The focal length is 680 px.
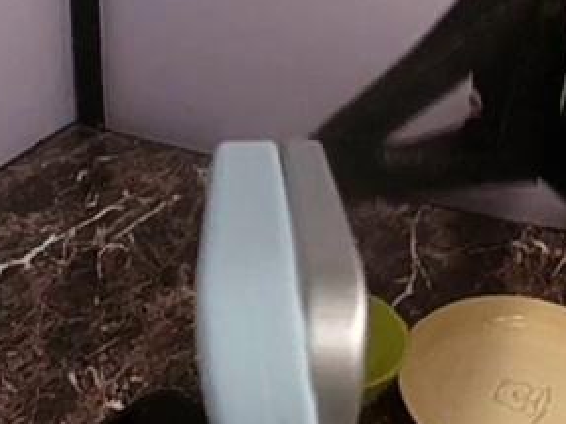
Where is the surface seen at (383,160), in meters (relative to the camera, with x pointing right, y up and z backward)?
(0.023, 0.011, -0.153)

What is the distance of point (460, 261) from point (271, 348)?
0.610 metres

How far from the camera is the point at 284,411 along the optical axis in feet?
0.224

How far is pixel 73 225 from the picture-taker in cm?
67.4

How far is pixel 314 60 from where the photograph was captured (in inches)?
31.39

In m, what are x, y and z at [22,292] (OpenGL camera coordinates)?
(-0.232, -0.077, -0.576)

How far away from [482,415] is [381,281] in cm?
18.5

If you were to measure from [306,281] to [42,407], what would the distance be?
45.4 centimetres

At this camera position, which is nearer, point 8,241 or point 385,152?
point 385,152

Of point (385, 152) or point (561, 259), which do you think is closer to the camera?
point (385, 152)

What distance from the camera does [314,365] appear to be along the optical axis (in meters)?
0.069

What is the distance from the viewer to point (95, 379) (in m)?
0.497

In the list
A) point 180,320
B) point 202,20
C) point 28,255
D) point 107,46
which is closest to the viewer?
point 180,320

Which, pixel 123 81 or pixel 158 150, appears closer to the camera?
pixel 158 150

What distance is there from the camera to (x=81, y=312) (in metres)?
0.563

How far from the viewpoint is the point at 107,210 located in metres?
0.703

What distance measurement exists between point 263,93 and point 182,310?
1.194ft

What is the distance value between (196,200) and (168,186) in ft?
0.145

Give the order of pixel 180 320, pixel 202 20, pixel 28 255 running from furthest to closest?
pixel 202 20 > pixel 28 255 > pixel 180 320

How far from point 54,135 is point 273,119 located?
0.956 feet

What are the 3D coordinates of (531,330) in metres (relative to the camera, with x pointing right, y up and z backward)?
(0.208, -0.103, -0.541)

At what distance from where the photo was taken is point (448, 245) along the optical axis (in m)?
0.675

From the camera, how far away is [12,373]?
49.2cm
